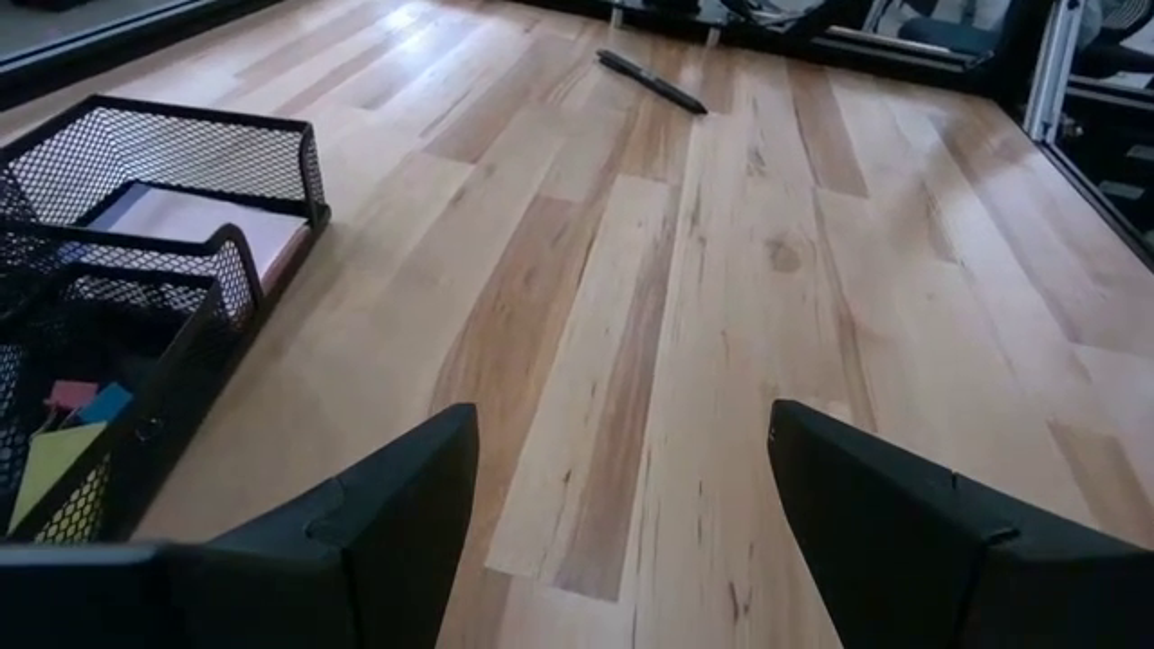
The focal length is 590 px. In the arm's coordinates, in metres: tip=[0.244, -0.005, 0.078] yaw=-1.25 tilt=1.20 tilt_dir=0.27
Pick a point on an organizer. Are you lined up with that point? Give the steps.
Organizer: pixel (91, 276)
Where the gripper would land if lowered straight down: (571, 644)
Offset right in the picture ≈ -0.195 m
Offset up in the picture ≈ 0.112 m
Picture right, in the arm's axes = (cos(yaw), sin(yaw)) = (cos(-1.25), sin(-1.25)) = (0.315, -0.949)
Picture up, in the arm's axes = (-sin(yaw), cos(yaw)) = (0.949, 0.315)
Move = offset right * picture right + offset up * picture up = -0.195 * (0.315, -0.949) + 0.112 * (0.949, 0.315) = (0.045, 0.220) m
Target = tip + move = (0.244, -0.005) + (0.045, 0.220) = (0.289, 0.215) m
Distance to move = sqrt(0.045^2 + 0.220^2) = 0.225 m
Lined up (within 0.02 m)? 0.225 >= 0.02, so no
